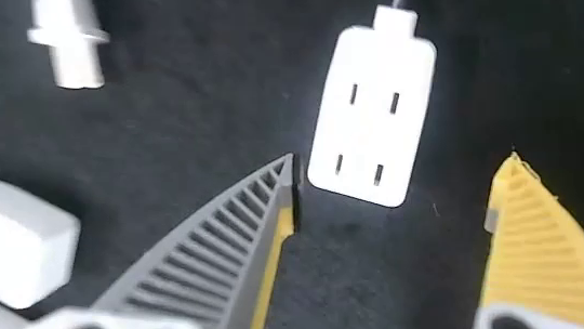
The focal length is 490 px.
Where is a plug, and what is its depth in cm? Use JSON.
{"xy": [373, 107], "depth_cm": 13.8}
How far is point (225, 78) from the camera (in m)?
0.167
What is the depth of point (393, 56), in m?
0.137
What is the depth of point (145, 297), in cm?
8.0
